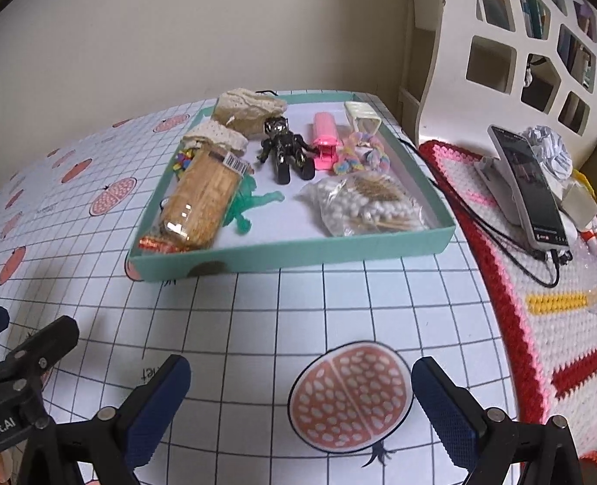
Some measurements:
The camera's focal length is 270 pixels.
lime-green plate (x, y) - no lime-green plate in view
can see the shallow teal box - true
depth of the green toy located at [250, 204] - 8.5 in
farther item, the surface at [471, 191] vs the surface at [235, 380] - the surface at [471, 191]
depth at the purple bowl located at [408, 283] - not in this picture
